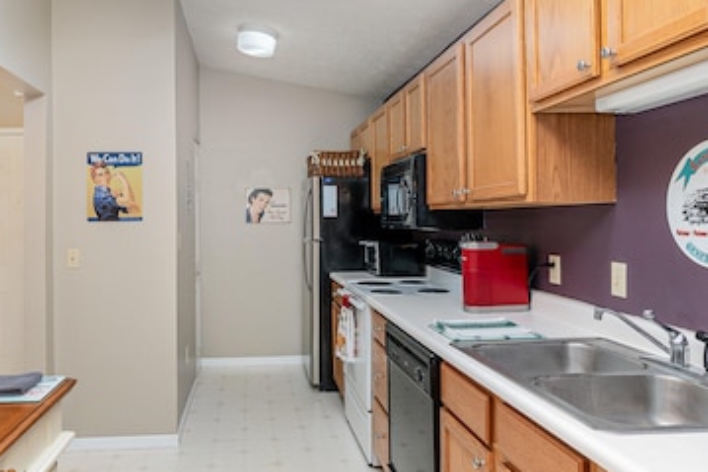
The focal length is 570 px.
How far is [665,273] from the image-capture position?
75.8 inches

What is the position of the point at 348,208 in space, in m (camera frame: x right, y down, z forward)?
(-0.06, -0.23, 4.59)

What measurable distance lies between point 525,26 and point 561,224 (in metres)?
0.90

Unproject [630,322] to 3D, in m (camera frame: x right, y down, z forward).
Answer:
(0.85, 0.27, 1.83)

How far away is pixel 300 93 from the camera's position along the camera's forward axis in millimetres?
5305

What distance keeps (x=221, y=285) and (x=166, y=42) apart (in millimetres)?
2422

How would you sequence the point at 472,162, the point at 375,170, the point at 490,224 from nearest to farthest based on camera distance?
the point at 472,162 → the point at 490,224 → the point at 375,170

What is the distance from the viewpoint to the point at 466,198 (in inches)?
105

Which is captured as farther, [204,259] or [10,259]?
[204,259]

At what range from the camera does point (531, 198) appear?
211 centimetres

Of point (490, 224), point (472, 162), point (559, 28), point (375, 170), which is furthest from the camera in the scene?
point (375, 170)

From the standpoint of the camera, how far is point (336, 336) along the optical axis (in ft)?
14.0

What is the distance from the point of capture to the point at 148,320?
3.44 m

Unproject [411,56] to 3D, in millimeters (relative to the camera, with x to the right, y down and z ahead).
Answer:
(389, -1258, 4010)

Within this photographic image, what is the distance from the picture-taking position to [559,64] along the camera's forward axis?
1.86 metres

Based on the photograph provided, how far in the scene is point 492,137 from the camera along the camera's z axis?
2395 mm

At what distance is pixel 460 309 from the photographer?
111 inches

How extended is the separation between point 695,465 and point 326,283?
362 centimetres

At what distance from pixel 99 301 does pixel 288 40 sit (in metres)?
2.20

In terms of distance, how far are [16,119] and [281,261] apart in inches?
96.4

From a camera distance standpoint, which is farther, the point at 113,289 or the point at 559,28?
the point at 113,289

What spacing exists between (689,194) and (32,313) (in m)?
3.24
